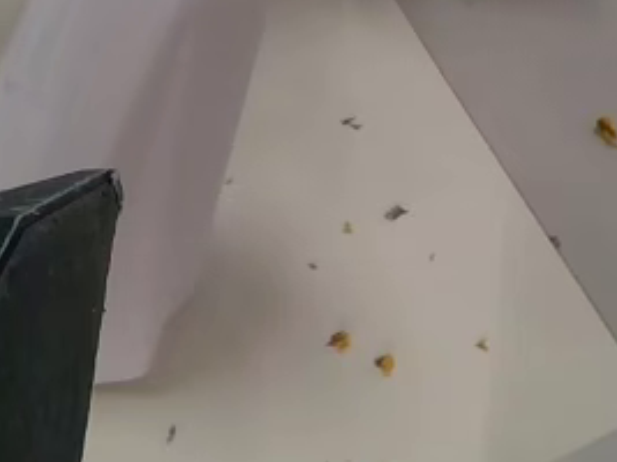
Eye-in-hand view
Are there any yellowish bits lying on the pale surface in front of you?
Yes, there are a few small yellowish-brown bits on it.
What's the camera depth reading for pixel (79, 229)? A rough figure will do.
4 inches
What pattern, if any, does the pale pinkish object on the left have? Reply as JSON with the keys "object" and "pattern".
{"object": "pale pinkish object on the left", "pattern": "plain"}
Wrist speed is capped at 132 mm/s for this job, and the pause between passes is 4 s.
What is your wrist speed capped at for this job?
132 mm/s
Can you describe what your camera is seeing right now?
A pale surface scattered with small yellowish-brown and grey crumbs or bits of debris, with a smooth pale pinkish object on the left and a dark, angular piece at the left edge that is probably part of my gripper.
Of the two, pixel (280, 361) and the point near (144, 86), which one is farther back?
pixel (280, 361)
